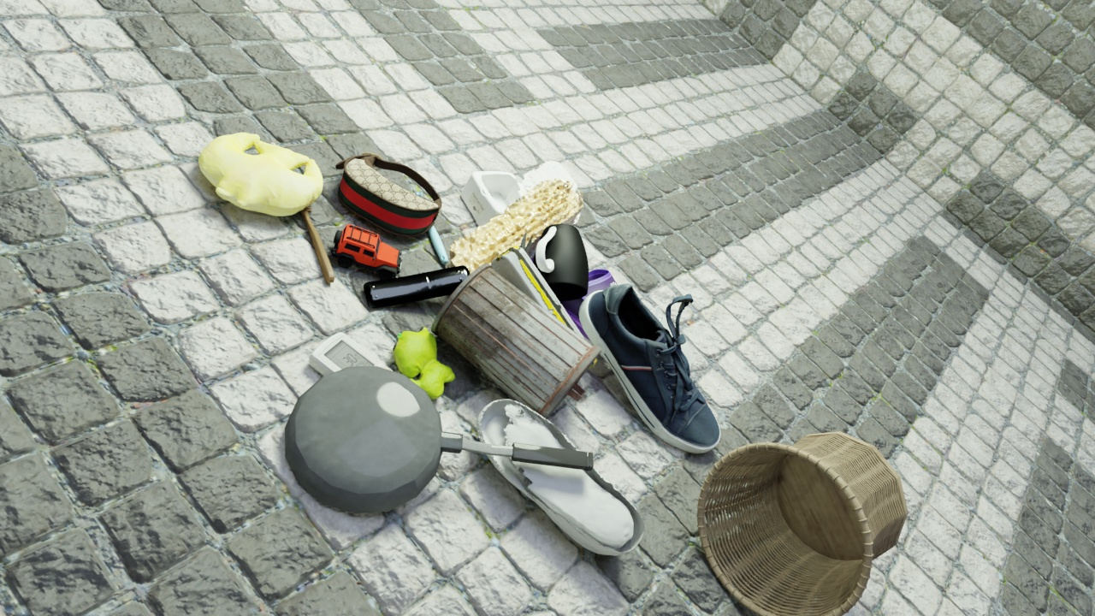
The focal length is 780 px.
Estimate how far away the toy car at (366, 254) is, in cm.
110.0
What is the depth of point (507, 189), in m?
1.300
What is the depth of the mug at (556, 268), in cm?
115.9
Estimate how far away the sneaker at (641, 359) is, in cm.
114.3
